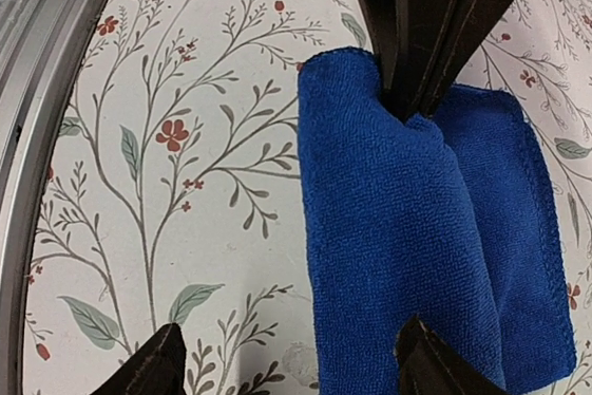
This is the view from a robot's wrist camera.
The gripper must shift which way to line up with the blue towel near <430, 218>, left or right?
right
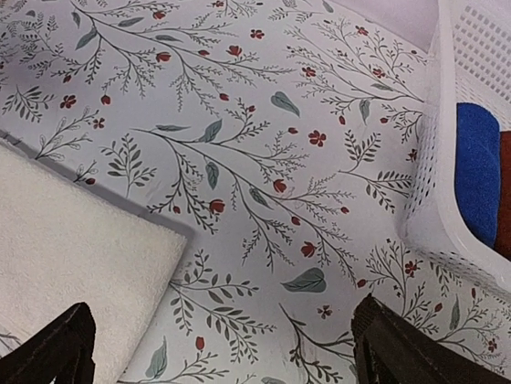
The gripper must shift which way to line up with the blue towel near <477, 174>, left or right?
right
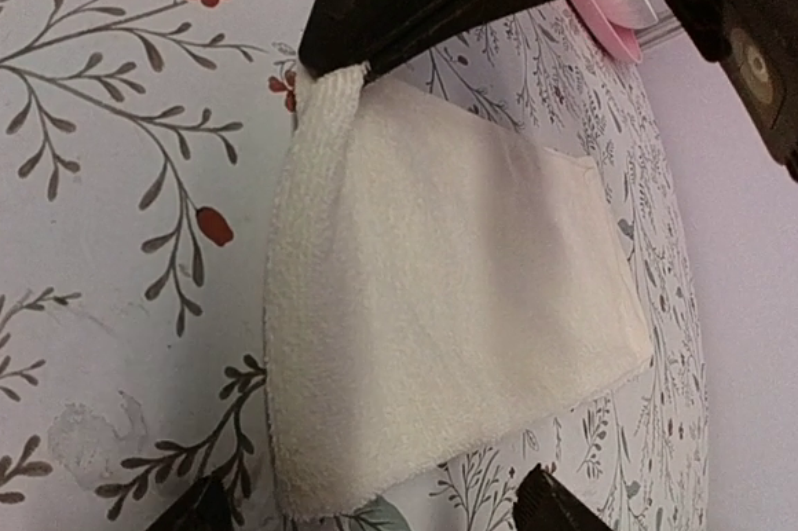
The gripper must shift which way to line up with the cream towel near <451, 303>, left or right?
right
